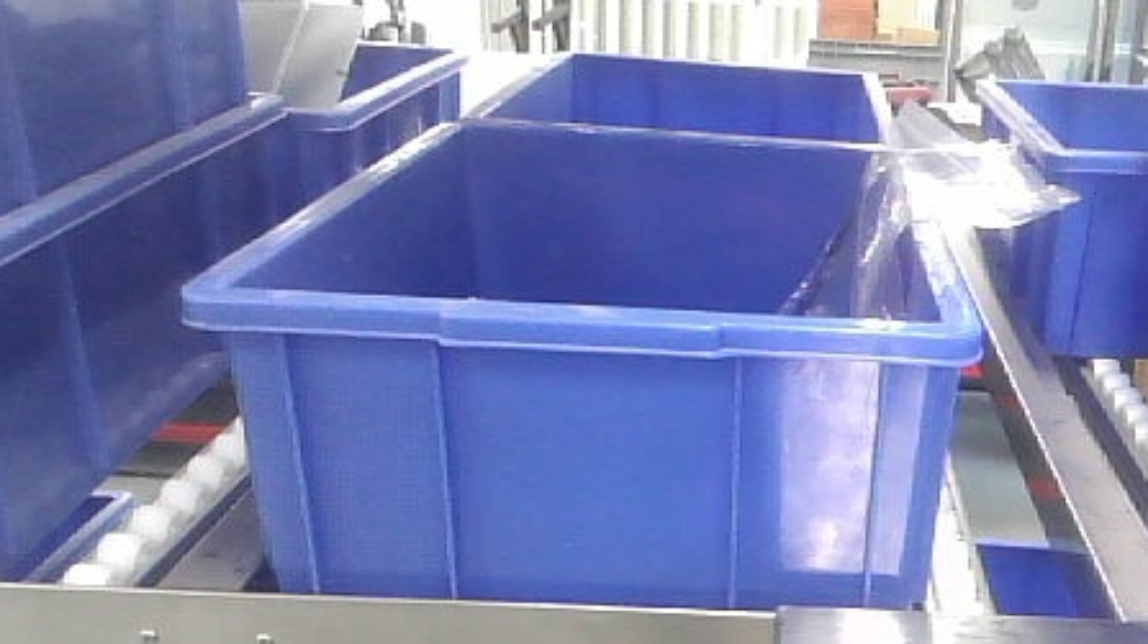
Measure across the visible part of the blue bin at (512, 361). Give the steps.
Actual size ≈ 32.0 cm
Edge pixels: (232, 351), (956, 377)
Apparent size = √((956 − 232)² + (377 − 351)²) = 724 px
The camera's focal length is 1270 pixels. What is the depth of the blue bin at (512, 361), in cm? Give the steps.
Distance = focal length × actual size ÷ apparent size = 1270 × 32.0 ÷ 724 = 56.1 cm
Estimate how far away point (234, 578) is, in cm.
63.2
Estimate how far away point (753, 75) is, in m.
1.390
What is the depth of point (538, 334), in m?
0.544
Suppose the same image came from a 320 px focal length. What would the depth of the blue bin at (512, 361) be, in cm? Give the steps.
Distance = focal length × actual size ÷ apparent size = 320 × 32.0 ÷ 724 = 14.1 cm
